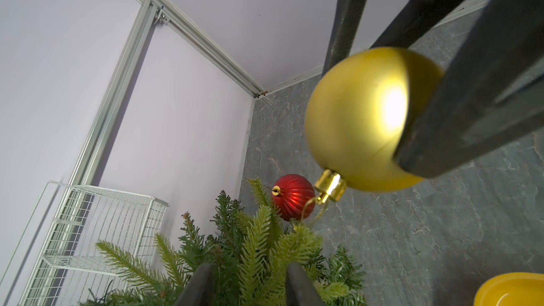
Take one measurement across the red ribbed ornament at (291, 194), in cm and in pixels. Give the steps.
Actual size ≈ 5.1 cm
Endpoints: (281, 213), (303, 176)
Apparent size = √((303 − 281)² + (213 − 176)²) = 43 px
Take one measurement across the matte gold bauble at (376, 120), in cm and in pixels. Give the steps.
Actual size ≈ 5.0 cm
Endpoints: (365, 51), (389, 190)
Apparent size = √((389 − 365)² + (190 − 51)²) = 141 px
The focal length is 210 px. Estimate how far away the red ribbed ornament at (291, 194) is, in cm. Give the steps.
Distance from the camera = focal length × actual size / apparent size = 210 × 5.1 / 43 = 24.9 cm
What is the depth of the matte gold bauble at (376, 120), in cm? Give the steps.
Distance from the camera = focal length × actual size / apparent size = 210 × 5.0 / 141 = 7.4 cm
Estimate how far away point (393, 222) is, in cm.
36.5
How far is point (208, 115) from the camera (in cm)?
64.9
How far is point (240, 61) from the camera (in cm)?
68.9
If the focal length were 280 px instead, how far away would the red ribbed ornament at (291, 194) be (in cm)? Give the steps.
Distance from the camera = focal length × actual size / apparent size = 280 × 5.1 / 43 = 33.2 cm
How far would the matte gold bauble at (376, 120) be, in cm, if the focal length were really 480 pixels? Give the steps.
Distance from the camera = focal length × actual size / apparent size = 480 × 5.0 / 141 = 17.0 cm
